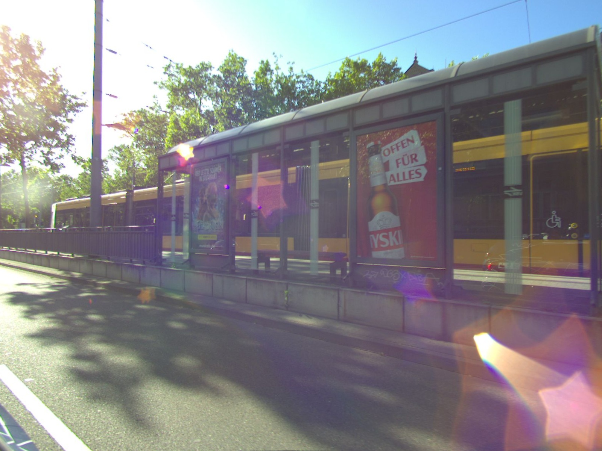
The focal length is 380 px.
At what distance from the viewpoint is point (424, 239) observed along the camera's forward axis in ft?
15.6

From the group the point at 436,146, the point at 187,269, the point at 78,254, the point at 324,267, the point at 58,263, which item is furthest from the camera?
the point at 58,263

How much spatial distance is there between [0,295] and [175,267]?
11.9 feet

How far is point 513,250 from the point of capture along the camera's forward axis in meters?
4.14

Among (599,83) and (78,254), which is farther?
(78,254)

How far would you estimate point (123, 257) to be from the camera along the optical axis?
33.1 ft

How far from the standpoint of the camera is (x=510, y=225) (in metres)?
4.19

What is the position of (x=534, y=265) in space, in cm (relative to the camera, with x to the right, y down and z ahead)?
(439, 72, 719)

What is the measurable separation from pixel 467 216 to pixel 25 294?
8.81 m

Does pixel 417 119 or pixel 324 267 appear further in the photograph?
pixel 324 267

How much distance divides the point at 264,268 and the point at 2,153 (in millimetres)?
16498

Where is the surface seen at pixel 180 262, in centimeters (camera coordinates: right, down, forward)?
(-268, 79, 825)

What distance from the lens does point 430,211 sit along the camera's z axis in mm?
4659

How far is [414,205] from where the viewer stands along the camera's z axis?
190 inches

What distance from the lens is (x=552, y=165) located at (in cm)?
710

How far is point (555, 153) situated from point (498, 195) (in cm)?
382

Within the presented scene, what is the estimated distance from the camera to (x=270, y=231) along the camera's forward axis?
1175 cm

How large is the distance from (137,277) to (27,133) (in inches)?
466

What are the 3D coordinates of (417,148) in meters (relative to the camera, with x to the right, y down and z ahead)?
(1.47, -0.95, 4.81)

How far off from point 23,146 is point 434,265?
2003cm

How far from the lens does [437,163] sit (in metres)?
4.65

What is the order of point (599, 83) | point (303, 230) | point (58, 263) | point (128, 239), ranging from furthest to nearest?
point (58, 263), point (303, 230), point (128, 239), point (599, 83)

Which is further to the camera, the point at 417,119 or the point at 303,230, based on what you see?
the point at 303,230
